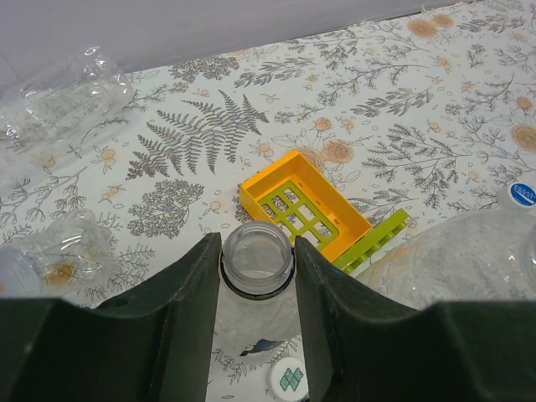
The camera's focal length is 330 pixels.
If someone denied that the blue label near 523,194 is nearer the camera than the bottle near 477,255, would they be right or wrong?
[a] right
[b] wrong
a
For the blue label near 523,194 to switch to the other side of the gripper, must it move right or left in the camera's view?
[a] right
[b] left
b
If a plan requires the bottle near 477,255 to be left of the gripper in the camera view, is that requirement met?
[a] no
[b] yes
a
